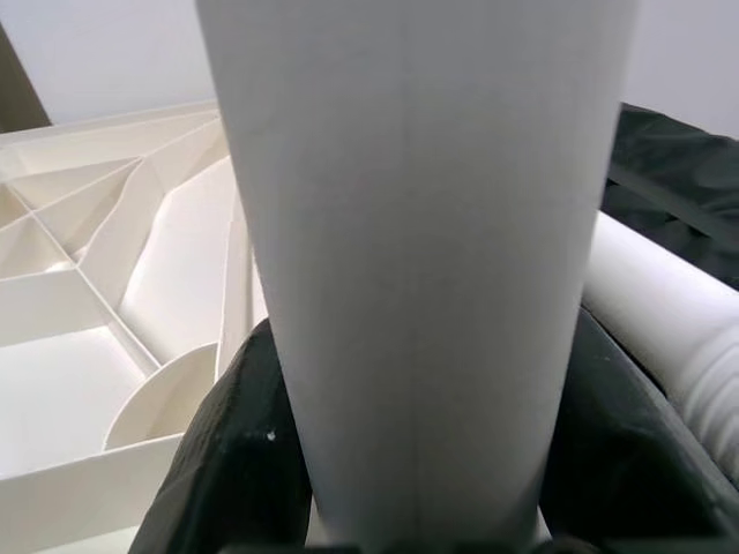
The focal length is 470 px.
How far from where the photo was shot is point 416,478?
0.06m

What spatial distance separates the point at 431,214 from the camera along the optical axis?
5.1cm

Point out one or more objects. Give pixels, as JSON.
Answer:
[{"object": "round socket", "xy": [163, 404]}, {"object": "upturned white tabletop", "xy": [105, 300]}]

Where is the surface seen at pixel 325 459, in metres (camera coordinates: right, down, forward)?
(-0.006, 0.024, 0.060)

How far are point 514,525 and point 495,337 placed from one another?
0.03 meters

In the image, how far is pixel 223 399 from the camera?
62 millimetres

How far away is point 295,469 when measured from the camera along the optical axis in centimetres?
6.1

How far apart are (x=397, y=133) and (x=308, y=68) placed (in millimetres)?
11

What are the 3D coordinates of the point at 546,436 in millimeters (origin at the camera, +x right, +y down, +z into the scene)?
(22, 21, 58)

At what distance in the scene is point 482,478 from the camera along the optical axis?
0.184ft

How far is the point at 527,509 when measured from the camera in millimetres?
62

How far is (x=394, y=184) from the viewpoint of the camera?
0.163ft

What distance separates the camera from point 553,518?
0.06 metres
